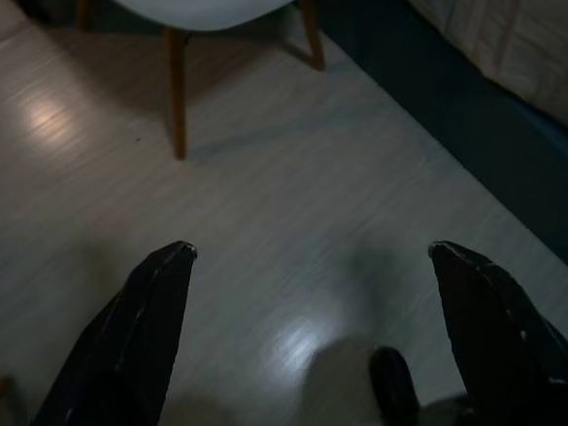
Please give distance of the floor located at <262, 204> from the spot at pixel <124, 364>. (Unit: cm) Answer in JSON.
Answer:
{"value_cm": 72.4}
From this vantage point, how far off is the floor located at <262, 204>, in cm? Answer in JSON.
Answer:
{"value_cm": 78.9}
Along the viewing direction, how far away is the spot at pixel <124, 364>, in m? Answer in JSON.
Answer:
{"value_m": 0.066}
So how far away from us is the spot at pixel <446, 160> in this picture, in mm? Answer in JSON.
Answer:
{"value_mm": 846}
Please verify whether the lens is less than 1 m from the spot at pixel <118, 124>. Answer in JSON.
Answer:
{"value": true}
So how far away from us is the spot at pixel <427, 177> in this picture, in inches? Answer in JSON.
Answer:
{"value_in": 32.9}
